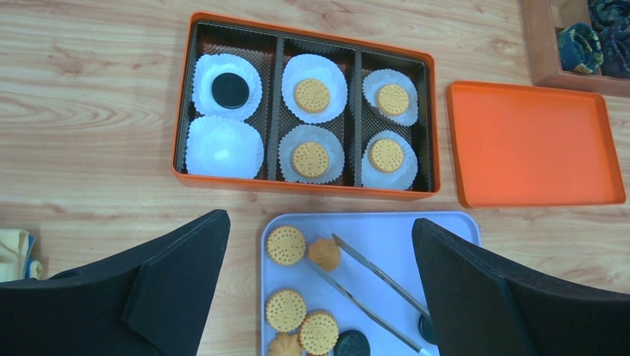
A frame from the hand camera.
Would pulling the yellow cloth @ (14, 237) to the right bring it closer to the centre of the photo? yes
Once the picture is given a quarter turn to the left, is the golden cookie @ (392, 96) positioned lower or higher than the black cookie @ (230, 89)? higher
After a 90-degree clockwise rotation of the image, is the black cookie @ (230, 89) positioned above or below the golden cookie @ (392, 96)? above
